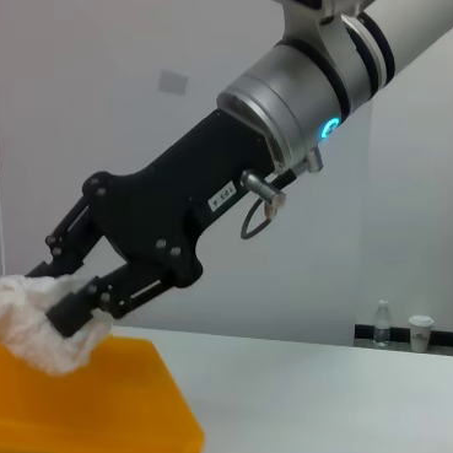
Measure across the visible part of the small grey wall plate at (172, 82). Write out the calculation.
Real size ≈ 3.0 cm
Edge pixels: (158, 79), (187, 86)
Size in pixels = √((187 − 158)² + (86 − 79)²) = 30 px
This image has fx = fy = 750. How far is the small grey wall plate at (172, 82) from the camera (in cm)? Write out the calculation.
Depth = focal length × real size / size in pixels = 750 × 3.0 / 30 = 75.0 cm
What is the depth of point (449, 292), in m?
2.716
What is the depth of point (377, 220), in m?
2.689
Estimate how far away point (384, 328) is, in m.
2.830
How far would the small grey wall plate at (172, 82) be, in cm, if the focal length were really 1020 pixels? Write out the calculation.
Depth = focal length × real size / size in pixels = 1020 × 3.0 / 30 = 102.0 cm
